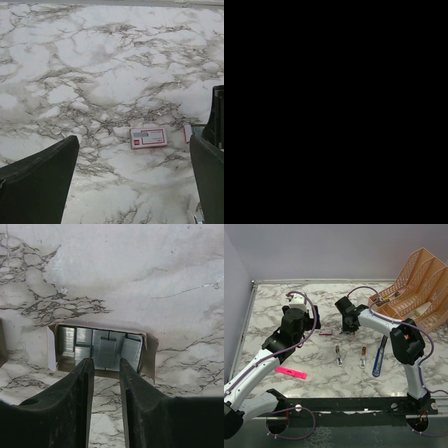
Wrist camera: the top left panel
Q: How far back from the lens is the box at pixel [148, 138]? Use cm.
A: roughly 37.5 centimeters
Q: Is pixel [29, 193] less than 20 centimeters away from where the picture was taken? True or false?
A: true
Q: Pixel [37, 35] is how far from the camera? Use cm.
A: roughly 48.2 centimeters
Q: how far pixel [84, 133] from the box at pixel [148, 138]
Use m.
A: roughly 0.123 meters
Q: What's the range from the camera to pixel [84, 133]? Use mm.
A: roughly 396 millimeters
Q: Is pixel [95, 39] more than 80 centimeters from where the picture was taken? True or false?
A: false
